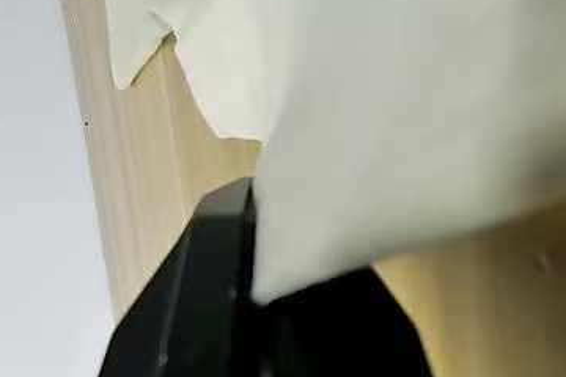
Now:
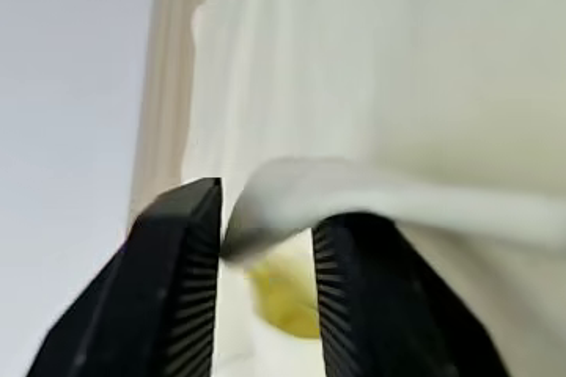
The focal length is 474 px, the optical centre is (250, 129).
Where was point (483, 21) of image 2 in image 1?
out of view
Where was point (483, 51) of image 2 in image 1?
out of view
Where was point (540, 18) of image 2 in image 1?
out of view
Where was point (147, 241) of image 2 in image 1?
on the gripper
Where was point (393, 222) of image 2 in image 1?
on the gripper
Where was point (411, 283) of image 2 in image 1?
on the gripper
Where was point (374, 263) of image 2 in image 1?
on the gripper
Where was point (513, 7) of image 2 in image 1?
out of view
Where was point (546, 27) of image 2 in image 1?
out of view
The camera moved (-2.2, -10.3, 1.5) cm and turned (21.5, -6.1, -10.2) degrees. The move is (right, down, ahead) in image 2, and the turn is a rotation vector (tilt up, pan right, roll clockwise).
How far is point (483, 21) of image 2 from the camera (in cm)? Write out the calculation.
Match in image 1: out of view, so can't triangulate
Depth by eye ≈ 15.0 cm
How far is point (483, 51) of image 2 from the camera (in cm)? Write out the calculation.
Match in image 1: out of view, so can't triangulate
Depth by eye ≈ 14.8 cm
